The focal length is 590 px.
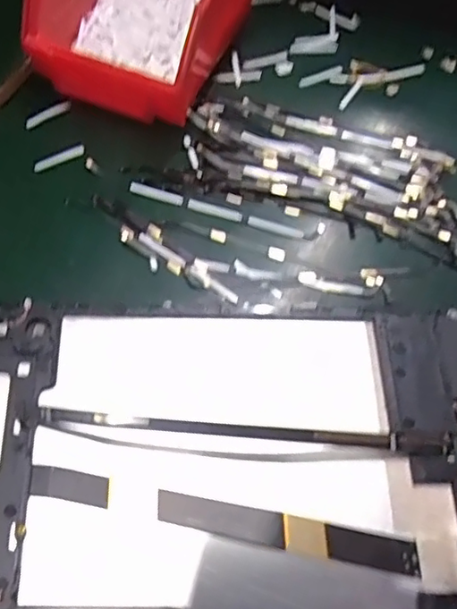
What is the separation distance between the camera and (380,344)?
250mm

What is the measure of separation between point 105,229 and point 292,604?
0.221 m

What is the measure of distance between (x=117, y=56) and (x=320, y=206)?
0.160 metres

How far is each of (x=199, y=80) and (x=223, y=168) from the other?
8.6 cm

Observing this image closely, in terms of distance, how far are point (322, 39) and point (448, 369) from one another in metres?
0.284

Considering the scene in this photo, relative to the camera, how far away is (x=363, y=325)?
25.6 cm

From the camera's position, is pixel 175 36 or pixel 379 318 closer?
pixel 379 318

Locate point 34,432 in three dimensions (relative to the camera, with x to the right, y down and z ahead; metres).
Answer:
(-0.074, 0.049, 0.214)

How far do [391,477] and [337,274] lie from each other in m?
0.135

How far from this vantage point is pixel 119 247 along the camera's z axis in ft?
1.080

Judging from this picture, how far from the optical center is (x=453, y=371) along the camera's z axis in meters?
0.246

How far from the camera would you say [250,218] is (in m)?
0.348

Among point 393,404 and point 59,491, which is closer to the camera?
point 59,491

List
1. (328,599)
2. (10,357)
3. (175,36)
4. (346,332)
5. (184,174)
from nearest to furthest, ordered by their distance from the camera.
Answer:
(328,599) → (10,357) → (346,332) → (184,174) → (175,36)

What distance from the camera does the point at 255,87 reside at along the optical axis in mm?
413

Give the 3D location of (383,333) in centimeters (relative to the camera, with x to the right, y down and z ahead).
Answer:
(6.3, 1.3, 25.2)

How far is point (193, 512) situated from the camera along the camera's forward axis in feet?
0.676

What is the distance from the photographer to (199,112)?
389mm

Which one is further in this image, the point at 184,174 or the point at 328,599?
the point at 184,174

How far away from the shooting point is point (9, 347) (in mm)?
231

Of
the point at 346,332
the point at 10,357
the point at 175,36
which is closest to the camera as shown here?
the point at 10,357

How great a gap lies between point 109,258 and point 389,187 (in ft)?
0.555

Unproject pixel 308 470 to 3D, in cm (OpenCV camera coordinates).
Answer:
(3.1, 6.5, 22.6)
